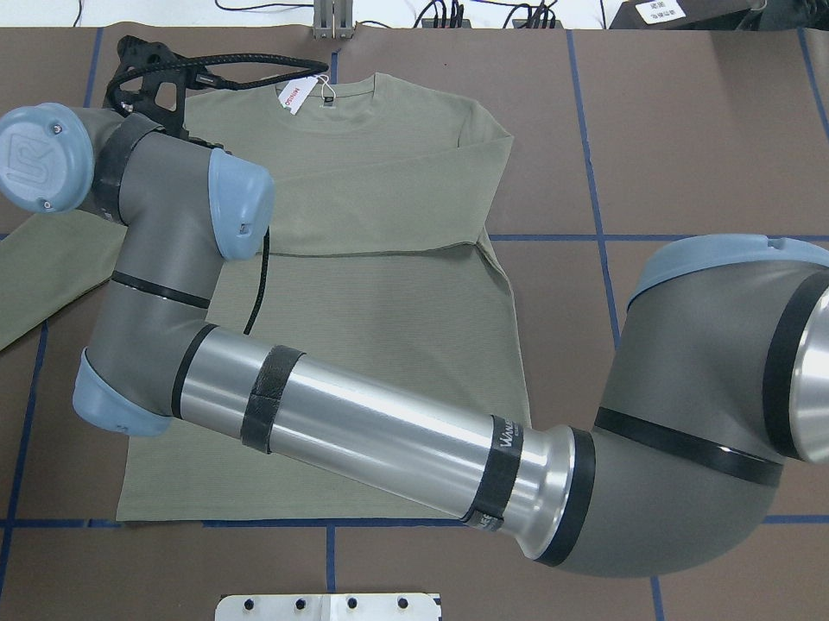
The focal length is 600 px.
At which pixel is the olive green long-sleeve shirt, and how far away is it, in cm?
(382, 248), 88.8 cm
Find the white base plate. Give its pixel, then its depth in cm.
(335, 605), 70.4 cm
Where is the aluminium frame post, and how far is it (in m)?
(333, 19), 0.990 m
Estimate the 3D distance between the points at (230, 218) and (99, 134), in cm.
11.2
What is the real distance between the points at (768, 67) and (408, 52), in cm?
61.0
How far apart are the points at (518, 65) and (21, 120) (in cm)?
84.5
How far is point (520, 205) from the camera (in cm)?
92.7
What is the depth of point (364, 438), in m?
0.407
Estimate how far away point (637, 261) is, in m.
0.892
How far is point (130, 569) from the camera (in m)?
0.734
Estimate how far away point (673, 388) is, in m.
0.380
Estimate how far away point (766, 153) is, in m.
0.967
